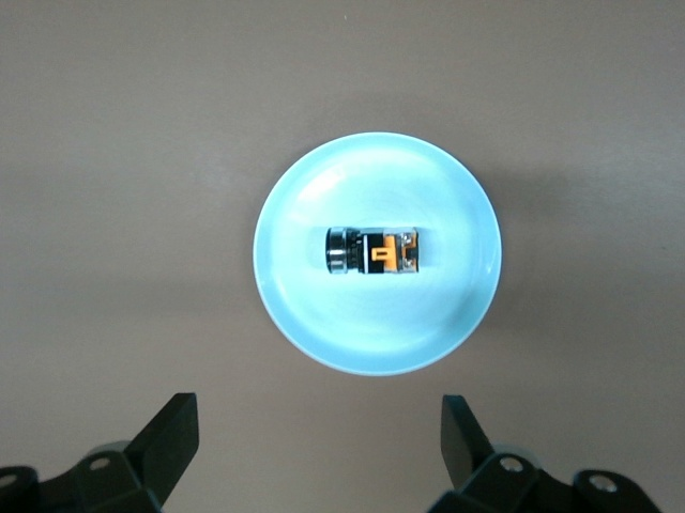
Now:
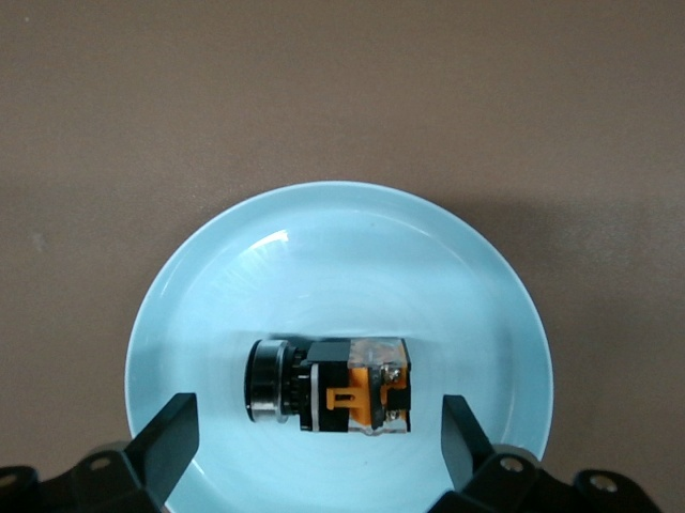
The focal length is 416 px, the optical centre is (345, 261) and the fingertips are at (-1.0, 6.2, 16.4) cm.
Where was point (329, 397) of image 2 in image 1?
[373, 253]
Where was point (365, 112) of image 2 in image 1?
[389, 89]
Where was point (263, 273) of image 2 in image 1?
[330, 190]
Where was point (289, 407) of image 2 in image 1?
[351, 262]
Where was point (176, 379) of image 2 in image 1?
[282, 255]
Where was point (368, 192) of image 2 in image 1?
[392, 139]
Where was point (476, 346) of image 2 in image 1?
[458, 230]
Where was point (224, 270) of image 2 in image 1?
[307, 189]
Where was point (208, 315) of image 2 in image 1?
[298, 217]
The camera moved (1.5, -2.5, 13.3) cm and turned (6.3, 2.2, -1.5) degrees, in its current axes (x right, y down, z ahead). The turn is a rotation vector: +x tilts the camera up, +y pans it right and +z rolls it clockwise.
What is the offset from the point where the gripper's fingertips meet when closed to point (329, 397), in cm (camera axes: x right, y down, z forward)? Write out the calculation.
In image 1: (373, 253)
Lens distortion: small
Corrected for the turn = (373, 253) rotated by (-6.3, -2.2, 1.5) degrees = (357, 299)
Parallax in y = 299 - 397 = -98 px
Pixels from centre = 299 - 261 = 38 px
Depth = (focal length * move down - pixels from centre * move ahead) / parallax = (416 * (-2.5) - 38 * 13.3) / (-98) = (-1040 - 505.4) / (-98) = -1545.4 / (-98) = 15.8 cm
Right of the camera = (x - centre x) * depth / focal length = (329 - 345) * 15.8 / 416 = -0.6 cm
Down from the camera = (y - centre y) * depth / focal length = (397 - 261) * 15.8 / 416 = 5.2 cm
From the fingertips = (right, down, depth) - fingertips = (-0.6, 5.2, 15.8) - (-1.0, 6.2, 16.4) = (0.4, -1.0, -0.6) cm
Between the fingers? maybe
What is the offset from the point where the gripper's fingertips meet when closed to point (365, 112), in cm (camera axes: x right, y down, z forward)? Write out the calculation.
In image 1: (389, 89)
Lens distortion: small
Corrected for the turn = (389, 89) rotated by (-6.3, -2.2, 1.5) degrees = (375, 142)
Parallax in y = 142 - 112 = 30 px
Pixels from centre = 142 - 261 = -119 px
Depth = (focal length * move down - pixels from centre * move ahead) / parallax = (416 * (-2.5) - (-119) * 13.3) / 30 = (-1040 - (-1582.7)) / 30 = 542.7 / 30 = 18.1 cm
Right of the camera = (x - centre x) * depth / focal length = (365 - 345) * 18.1 / 416 = 0.9 cm
Down from the camera = (y - centre y) * depth / focal length = (112 - 261) * 18.1 / 416 = -6.5 cm
From the fingertips = (right, down, depth) - fingertips = (0.9, -6.5, 18.1) - (-1.0, 6.2, 16.4) = (1.9, -12.7, 1.7) cm
Between the fingers? no
